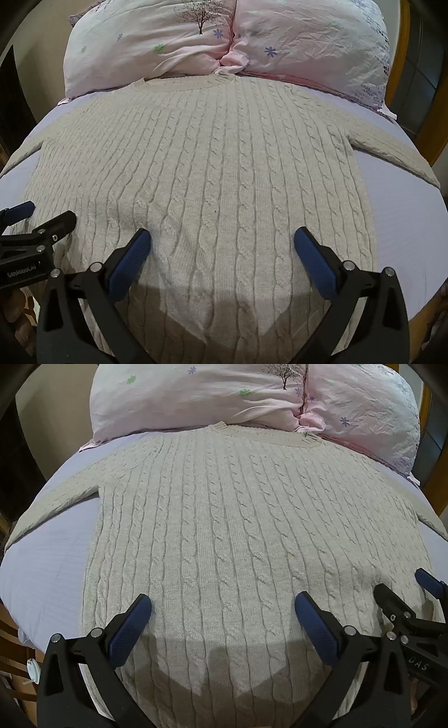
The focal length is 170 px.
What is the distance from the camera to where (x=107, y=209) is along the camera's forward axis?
121mm

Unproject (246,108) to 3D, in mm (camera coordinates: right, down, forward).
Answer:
(30, -100, 212)

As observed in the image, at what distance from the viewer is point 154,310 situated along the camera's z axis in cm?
8.3

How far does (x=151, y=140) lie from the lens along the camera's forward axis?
0.178 meters

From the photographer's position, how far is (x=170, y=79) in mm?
293

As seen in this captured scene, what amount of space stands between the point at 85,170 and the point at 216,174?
152 mm

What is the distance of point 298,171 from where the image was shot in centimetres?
14.9

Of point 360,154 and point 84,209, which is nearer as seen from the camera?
point 84,209

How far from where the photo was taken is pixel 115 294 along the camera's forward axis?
2.24 inches

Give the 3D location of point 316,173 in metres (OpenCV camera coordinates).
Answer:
(0.089, -0.010, 0.148)

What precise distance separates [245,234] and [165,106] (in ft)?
0.682

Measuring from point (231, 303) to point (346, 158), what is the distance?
0.186 m

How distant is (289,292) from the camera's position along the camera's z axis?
3.58 inches

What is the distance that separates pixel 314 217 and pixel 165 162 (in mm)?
141

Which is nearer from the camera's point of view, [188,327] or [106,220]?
[188,327]

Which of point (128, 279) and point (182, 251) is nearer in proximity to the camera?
point (128, 279)

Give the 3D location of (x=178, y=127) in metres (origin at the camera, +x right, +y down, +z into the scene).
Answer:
(-0.053, -0.066, 0.190)

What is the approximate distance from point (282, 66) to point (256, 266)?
35.3 cm

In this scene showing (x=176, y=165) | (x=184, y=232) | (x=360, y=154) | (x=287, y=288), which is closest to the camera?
(x=287, y=288)

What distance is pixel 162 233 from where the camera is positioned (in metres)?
0.115

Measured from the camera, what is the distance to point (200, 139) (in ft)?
0.578

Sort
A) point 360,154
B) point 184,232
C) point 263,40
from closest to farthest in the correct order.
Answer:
point 184,232, point 360,154, point 263,40

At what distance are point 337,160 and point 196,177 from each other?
0.492 ft
